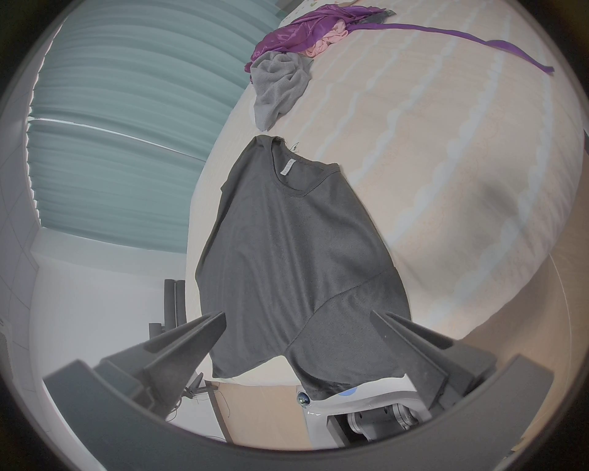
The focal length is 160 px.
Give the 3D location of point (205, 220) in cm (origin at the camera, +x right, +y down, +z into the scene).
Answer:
(-39.6, -6.4, 65.8)

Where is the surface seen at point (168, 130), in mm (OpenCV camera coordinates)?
(-1146, -960, 1045)

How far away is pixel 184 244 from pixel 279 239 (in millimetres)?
2615

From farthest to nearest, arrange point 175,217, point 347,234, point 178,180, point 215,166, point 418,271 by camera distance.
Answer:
1. point 175,217
2. point 178,180
3. point 215,166
4. point 347,234
5. point 418,271

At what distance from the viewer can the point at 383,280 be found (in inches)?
5.08

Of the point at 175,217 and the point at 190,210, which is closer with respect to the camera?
the point at 190,210

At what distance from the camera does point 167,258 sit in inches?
81.60

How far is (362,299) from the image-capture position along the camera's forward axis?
13.9 cm

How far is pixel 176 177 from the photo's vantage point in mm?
1422

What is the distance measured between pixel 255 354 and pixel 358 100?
46.4 cm

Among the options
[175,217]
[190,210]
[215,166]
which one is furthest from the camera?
[175,217]

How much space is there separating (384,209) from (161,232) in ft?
8.603

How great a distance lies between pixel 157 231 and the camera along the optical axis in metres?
1.820

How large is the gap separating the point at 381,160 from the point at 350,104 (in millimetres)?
118

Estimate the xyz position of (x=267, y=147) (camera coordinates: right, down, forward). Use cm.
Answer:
(-5.5, -18.6, 30.8)

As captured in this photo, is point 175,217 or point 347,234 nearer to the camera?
point 347,234

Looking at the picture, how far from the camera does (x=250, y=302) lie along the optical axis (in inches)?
11.10

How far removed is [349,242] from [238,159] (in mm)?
376

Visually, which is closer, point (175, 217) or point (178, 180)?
point (178, 180)

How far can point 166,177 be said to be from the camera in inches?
53.77

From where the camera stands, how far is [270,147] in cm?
29.7

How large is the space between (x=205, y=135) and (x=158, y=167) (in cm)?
61.5

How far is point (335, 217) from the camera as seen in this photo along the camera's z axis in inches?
6.94
